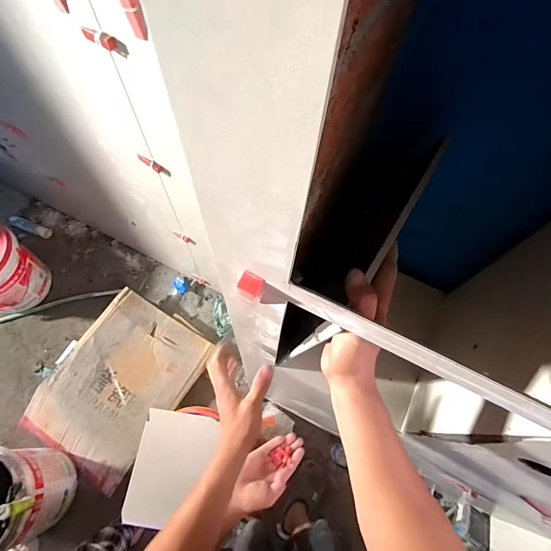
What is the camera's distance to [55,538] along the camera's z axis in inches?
47.33

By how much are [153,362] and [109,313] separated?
0.920 feet

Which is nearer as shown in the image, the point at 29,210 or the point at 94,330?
the point at 94,330

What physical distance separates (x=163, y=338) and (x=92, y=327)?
287 millimetres

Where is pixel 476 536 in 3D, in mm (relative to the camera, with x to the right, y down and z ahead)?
(634, 824, 1091)

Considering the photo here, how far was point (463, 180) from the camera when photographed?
18.96 inches

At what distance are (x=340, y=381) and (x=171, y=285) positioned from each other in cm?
135.4

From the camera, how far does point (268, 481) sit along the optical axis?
0.615 meters

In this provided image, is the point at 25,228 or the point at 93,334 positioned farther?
the point at 25,228

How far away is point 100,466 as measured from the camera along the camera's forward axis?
1267mm

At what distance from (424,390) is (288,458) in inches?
11.17

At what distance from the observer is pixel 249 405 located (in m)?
0.468

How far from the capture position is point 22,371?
141.4cm

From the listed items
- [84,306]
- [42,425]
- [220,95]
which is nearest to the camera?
[220,95]

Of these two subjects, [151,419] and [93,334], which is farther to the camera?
[93,334]

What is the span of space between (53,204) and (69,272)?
369mm

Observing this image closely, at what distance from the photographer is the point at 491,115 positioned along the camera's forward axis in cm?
43.2

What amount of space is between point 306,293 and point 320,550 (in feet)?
2.643

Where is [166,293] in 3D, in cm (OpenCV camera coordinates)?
(-50.4, 8.2, 159.2)

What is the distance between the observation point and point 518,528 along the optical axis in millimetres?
988

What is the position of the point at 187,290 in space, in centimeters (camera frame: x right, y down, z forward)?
(-40.6, 7.1, 158.8)

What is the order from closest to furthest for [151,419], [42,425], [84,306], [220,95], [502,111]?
[220,95] < [502,111] < [151,419] < [42,425] < [84,306]

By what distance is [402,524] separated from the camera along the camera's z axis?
0.336m
